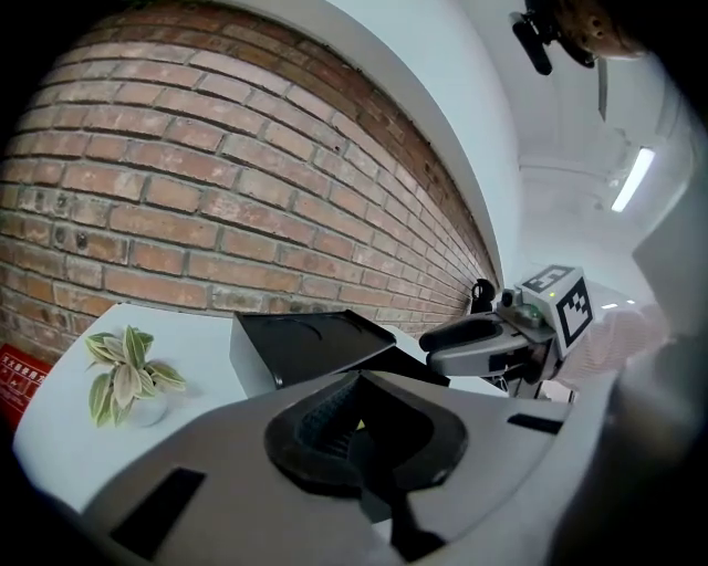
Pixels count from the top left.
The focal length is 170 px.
Work out how far the surface at (481, 275) is from the camera's viewpoint. Give it in meters. Return JSON.
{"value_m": 1.401}
I'd like to know the distance between the surface at (258, 208) and the surface at (406, 154). Give it in meters. Return JSON.
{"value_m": 0.485}
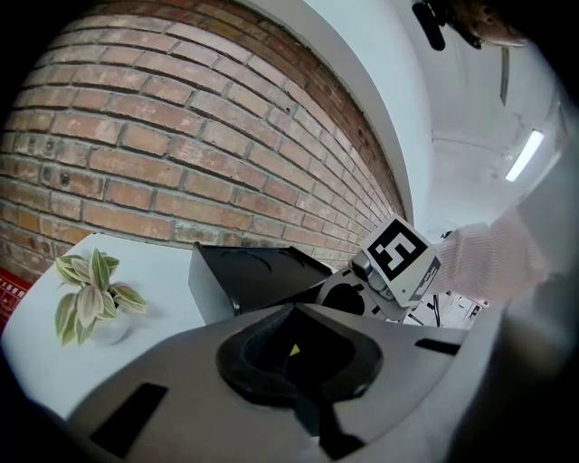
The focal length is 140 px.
Work out how far the surface at (411, 292) is from the camera's viewpoint. Give it in meters. Return JSON.
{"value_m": 0.098}
I'd like to know the distance between the surface at (328, 174) and the surface at (411, 292). Give it in meters. Return JSON.
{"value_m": 0.466}
